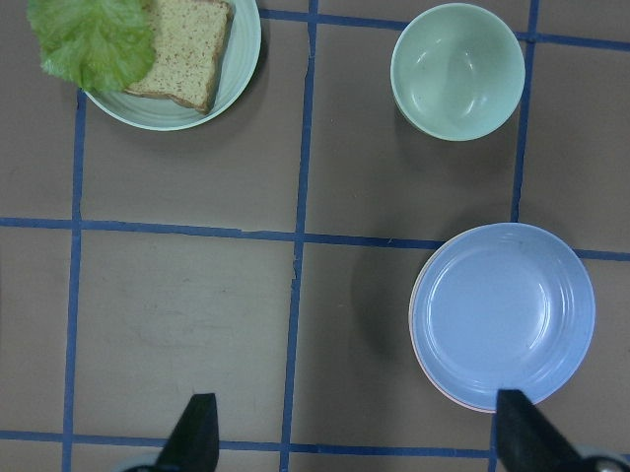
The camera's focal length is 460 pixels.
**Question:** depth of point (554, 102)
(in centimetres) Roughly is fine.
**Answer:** 50

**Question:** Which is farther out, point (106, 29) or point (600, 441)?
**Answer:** point (600, 441)

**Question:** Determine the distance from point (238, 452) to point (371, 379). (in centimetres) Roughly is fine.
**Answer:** 18

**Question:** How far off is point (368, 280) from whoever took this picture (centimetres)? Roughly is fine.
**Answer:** 51

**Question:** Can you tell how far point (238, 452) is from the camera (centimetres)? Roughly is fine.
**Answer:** 53

